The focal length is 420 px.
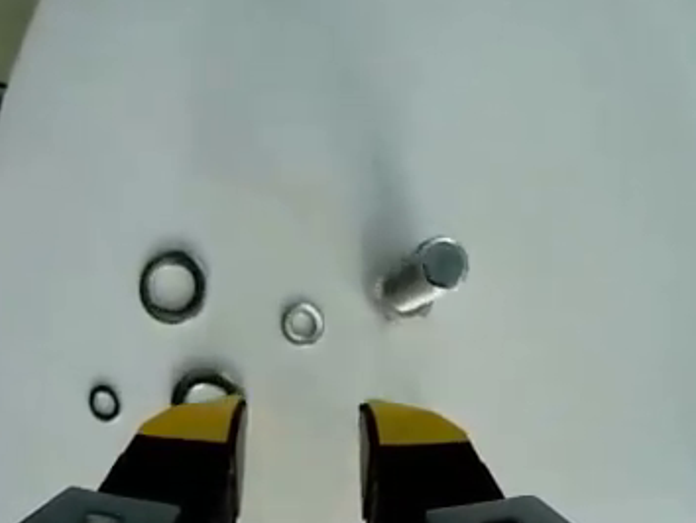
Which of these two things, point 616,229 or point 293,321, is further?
point 616,229

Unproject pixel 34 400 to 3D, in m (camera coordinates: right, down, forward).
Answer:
(-0.160, 0.079, 0.165)

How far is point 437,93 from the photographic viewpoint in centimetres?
22.2

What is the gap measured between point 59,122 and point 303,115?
15.0 cm

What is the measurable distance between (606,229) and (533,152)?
6.5 cm

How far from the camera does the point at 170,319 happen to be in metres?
0.181

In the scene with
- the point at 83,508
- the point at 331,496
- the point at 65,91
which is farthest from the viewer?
the point at 65,91

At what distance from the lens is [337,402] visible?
7.25 inches

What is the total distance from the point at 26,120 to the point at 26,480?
0.221m

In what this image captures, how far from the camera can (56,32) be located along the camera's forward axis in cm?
21.0

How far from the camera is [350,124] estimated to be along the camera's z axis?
212 millimetres

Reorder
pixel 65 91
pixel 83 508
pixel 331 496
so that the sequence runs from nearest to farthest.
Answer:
pixel 83 508
pixel 331 496
pixel 65 91

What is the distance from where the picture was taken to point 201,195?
197mm

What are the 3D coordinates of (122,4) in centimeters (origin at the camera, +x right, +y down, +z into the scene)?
(-15.2, -17.8, 21.8)

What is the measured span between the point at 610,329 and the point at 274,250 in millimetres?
193

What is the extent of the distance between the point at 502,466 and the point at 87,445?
0.208 m

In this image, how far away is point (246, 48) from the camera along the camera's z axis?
0.217 m

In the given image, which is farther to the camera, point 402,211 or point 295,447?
point 402,211

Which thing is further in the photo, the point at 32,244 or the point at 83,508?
the point at 32,244

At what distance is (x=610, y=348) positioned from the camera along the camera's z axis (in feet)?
0.664

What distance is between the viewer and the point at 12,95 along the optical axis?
7.76 inches

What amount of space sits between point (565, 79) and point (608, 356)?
0.178 meters

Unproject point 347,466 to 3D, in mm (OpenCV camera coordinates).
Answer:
(2, 96, 178)
